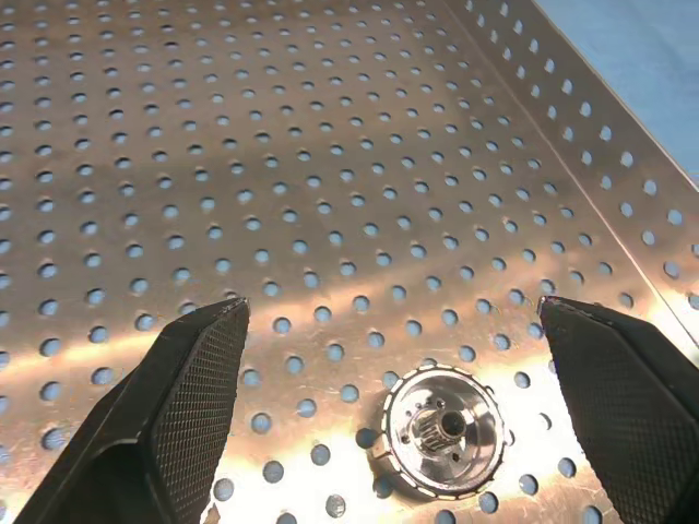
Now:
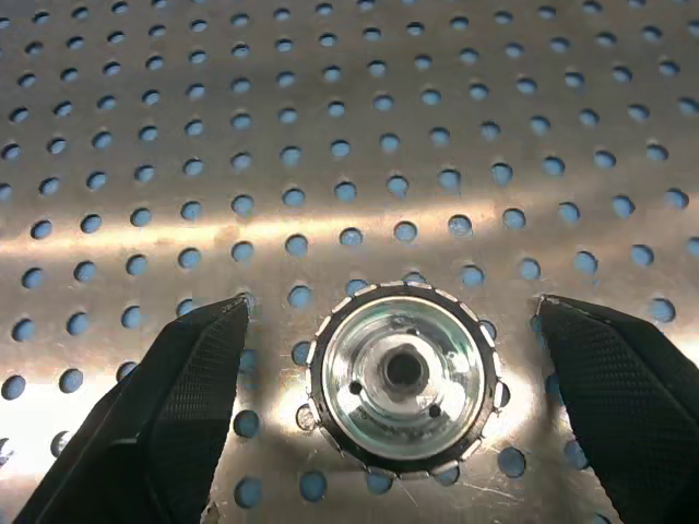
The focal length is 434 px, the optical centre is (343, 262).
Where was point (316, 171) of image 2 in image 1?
hidden
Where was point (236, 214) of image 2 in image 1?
hidden
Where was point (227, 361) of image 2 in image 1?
on the gripper
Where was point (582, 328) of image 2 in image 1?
on the gripper
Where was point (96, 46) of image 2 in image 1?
out of view
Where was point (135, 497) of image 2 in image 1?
on the gripper
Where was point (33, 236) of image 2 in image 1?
out of view
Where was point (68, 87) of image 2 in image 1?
out of view
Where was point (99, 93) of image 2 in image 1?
out of view
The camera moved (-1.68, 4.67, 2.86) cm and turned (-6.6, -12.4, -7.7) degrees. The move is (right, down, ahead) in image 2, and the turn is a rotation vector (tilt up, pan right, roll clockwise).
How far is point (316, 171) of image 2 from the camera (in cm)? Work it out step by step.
Same point in image 1: hidden, so can't triangulate
Depth by eye ≈ 13.7 cm
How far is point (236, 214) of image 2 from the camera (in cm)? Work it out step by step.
Same point in image 1: hidden, so can't triangulate
Depth by eye ≈ 13.3 cm
